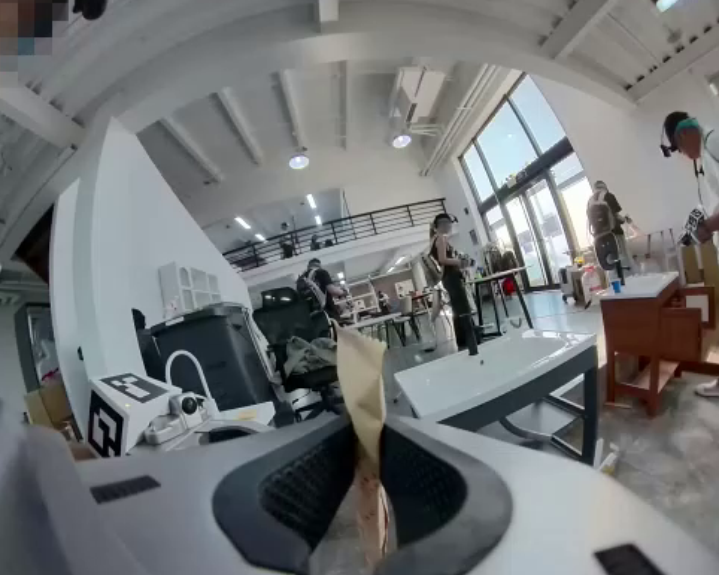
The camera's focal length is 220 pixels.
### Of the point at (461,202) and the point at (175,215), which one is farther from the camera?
The point at (461,202)

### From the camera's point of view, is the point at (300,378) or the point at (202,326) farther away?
The point at (300,378)

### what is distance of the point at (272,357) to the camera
1.68 m

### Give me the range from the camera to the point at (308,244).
7.53 m

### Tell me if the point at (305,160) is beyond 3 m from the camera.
Yes

